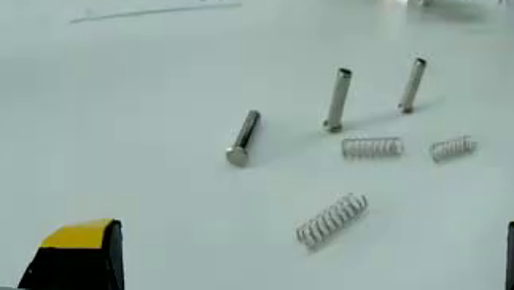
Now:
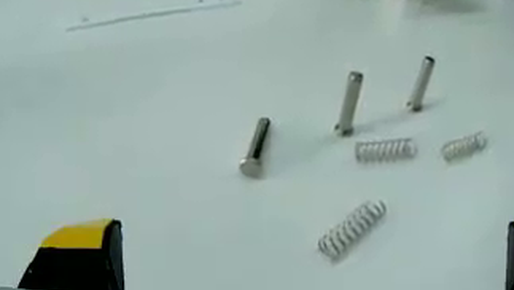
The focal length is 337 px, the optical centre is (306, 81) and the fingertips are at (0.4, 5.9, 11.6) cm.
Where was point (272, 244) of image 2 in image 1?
[254, 232]
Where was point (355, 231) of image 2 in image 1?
[335, 223]
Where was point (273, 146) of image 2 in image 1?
[261, 138]
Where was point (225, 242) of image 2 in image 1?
[208, 229]
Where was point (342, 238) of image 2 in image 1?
[322, 228]
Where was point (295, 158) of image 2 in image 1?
[282, 151]
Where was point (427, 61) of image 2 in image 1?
[418, 63]
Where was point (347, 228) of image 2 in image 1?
[327, 219]
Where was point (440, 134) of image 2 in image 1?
[427, 135]
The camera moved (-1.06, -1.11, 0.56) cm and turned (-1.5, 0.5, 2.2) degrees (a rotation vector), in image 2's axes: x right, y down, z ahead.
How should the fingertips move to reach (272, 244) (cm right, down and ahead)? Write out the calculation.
In image 1: (254, 232)
Lens distortion: too large to triangulate
Estimated depth ≈ 18.8 cm
Right of the camera ≈ -2.0 cm
Down from the camera ≈ 10.0 cm
From the fingertips = (right, down, depth) - fingertips = (-2.0, 10.0, 18.8) - (0.4, 5.9, 11.6) = (-2.4, 4.1, 7.2) cm
Between the fingers? no
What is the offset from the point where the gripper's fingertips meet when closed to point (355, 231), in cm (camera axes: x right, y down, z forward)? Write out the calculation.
In image 1: (335, 223)
Lens distortion: too large to triangulate
Estimated depth ≈ 19.8 cm
Right of the camera ≈ 3.2 cm
Down from the camera ≈ 9.6 cm
From the fingertips = (right, down, depth) - fingertips = (3.2, 9.6, 19.8) - (0.4, 5.9, 11.6) = (2.8, 3.7, 8.2) cm
Between the fingers? no
